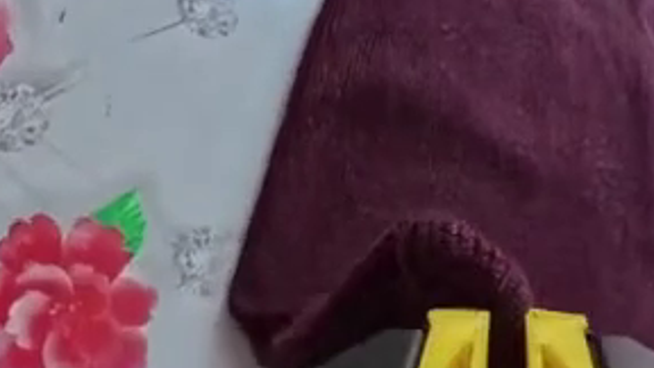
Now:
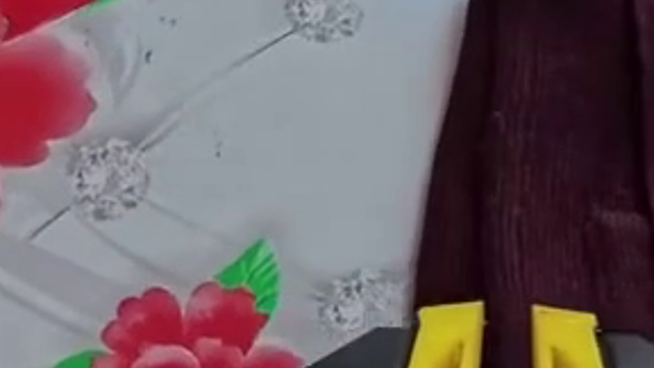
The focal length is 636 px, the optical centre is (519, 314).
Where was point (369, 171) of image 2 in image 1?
[226, 149]
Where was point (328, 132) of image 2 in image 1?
[198, 112]
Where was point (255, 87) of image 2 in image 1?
[145, 63]
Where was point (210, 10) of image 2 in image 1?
out of view
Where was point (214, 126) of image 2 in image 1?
[108, 89]
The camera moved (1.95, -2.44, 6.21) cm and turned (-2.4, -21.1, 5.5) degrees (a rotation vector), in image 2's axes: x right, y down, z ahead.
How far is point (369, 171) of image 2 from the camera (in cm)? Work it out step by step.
Same point in image 1: (226, 149)
Lens distortion: too large to triangulate
Depth by eye ≈ 22.4 cm
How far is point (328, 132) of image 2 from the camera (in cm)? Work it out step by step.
Same point in image 1: (198, 112)
Lens distortion: too large to triangulate
Depth by eye ≈ 22.1 cm
